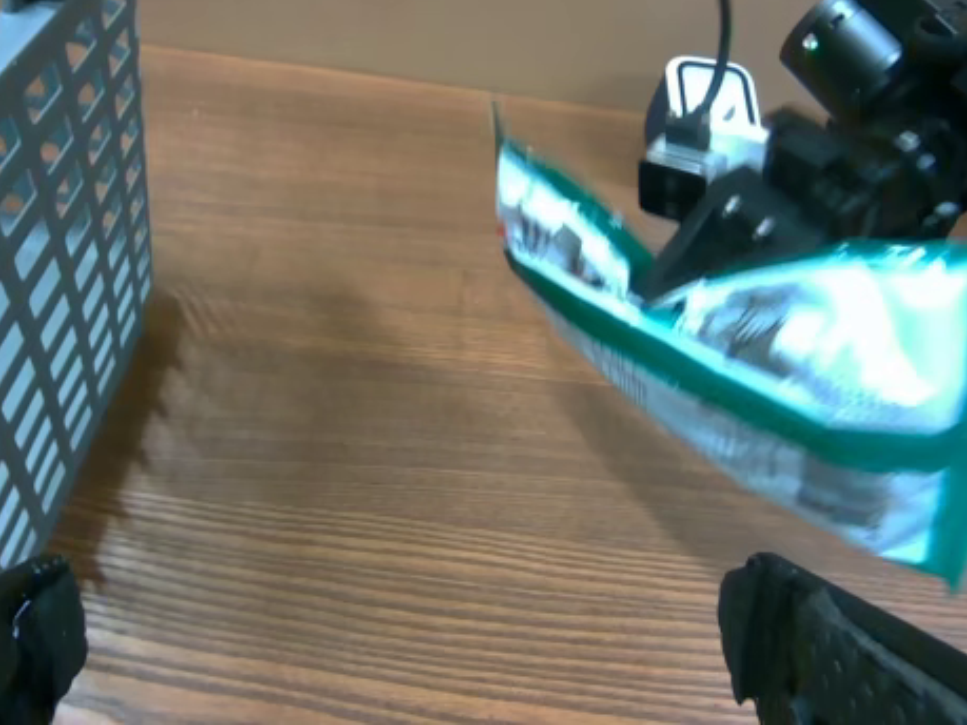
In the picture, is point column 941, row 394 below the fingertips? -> No.
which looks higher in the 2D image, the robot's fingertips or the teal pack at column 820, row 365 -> The teal pack at column 820, row 365 is higher in the 2D image.
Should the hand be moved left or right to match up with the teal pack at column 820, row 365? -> Looks like right.
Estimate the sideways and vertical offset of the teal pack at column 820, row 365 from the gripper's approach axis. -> It's 14.7 centimetres to the right and 4.1 centimetres down in the gripper's frame.
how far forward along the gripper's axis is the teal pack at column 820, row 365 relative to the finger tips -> I'd say 14.6 centimetres.
